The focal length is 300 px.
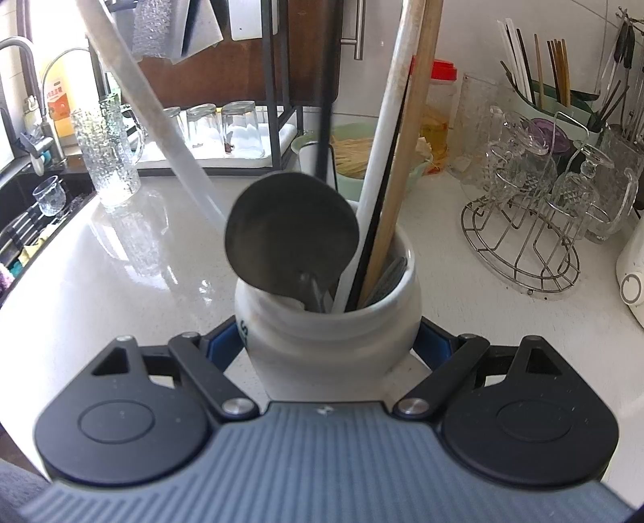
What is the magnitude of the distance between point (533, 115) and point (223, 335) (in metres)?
0.423

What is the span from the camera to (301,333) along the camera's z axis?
0.289ft

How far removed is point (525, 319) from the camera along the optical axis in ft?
0.750

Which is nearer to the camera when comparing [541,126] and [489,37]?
[541,126]

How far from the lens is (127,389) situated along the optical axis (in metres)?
0.051

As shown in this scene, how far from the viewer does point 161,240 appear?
305mm

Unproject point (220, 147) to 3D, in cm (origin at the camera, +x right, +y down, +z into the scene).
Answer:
(-16.5, -16.2, 42.4)

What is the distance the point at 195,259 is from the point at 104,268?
0.389 feet

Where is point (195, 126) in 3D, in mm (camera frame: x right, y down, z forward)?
(-203, -193, 399)

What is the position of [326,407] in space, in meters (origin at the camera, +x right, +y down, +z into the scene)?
(0.000, 0.032, 0.055)

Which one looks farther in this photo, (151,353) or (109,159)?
(109,159)

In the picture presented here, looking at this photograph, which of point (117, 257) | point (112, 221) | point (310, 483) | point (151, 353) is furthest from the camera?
point (112, 221)

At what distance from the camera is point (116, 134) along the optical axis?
31.4cm

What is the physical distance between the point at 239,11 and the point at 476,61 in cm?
35.2

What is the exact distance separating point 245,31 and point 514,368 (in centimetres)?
38.4

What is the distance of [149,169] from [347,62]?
360 millimetres

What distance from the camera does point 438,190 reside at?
38.3cm

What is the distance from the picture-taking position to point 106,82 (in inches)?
11.82

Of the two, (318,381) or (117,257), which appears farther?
(117,257)

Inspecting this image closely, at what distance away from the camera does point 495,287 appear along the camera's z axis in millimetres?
258

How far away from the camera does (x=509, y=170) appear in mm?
270

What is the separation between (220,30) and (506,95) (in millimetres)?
403

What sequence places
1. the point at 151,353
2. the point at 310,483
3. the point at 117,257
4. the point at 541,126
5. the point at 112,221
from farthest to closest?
the point at 112,221, the point at 117,257, the point at 541,126, the point at 151,353, the point at 310,483
